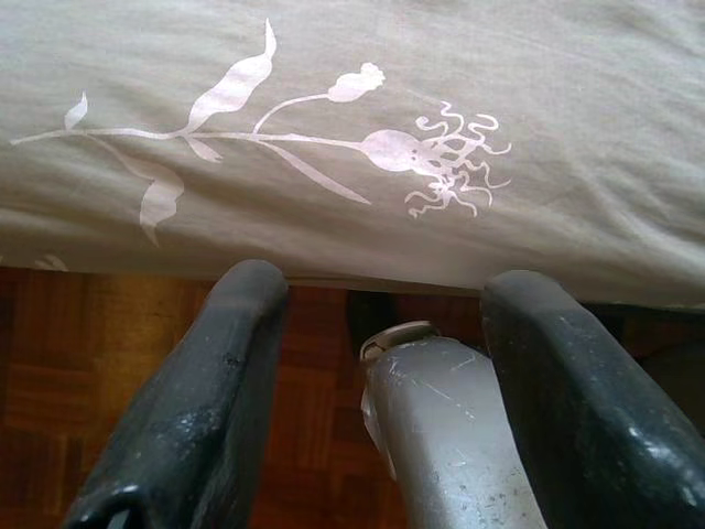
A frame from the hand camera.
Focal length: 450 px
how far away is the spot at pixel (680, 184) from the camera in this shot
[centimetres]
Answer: About 23.7 centimetres from the camera.
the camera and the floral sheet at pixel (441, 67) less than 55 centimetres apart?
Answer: yes
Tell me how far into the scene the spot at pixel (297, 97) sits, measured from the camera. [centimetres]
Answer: Its depth is about 23.3 centimetres.
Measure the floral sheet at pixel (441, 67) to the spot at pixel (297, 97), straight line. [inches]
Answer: I'd say 3.0 inches.
